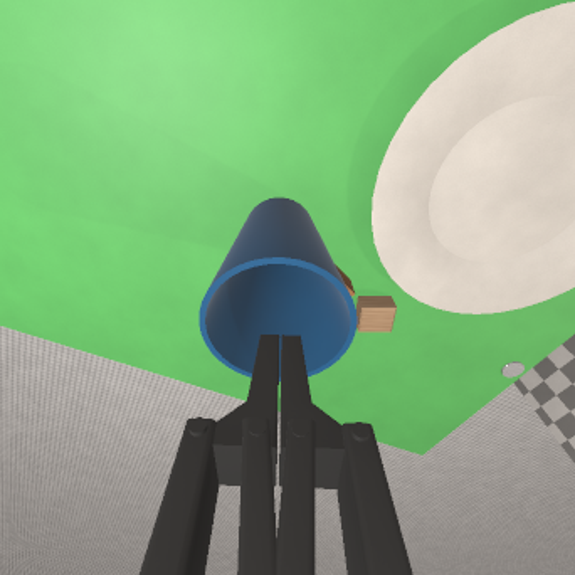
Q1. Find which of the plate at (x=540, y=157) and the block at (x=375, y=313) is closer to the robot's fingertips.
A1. the block

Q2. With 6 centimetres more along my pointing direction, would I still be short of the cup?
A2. yes

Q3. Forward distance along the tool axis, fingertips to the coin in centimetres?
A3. 14.6 centimetres

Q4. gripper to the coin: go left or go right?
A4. right

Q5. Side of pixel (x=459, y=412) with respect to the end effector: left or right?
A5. right

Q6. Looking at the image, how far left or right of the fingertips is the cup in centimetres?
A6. left: 0.2 centimetres

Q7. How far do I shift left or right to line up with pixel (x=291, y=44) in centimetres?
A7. right: 0.3 centimetres

